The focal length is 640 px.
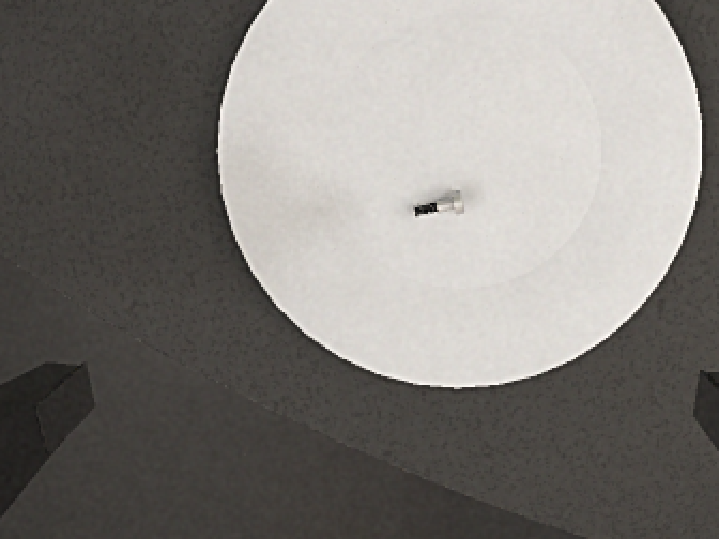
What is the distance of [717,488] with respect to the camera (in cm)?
34.9

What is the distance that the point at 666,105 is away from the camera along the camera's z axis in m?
0.28

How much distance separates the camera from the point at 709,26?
0.898ft

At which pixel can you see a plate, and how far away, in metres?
(478, 110), 0.294 metres

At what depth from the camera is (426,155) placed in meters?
0.30

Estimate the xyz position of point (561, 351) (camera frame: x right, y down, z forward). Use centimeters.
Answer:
(10.2, 4.3, 31.4)

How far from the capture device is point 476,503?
112.2 centimetres

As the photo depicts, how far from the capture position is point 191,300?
33.9cm

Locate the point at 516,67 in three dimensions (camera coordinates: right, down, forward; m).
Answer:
(0.074, -0.096, 0.286)

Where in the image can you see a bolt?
(441, 206)

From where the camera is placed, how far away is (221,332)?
34.3 cm

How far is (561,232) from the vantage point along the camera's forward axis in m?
0.31
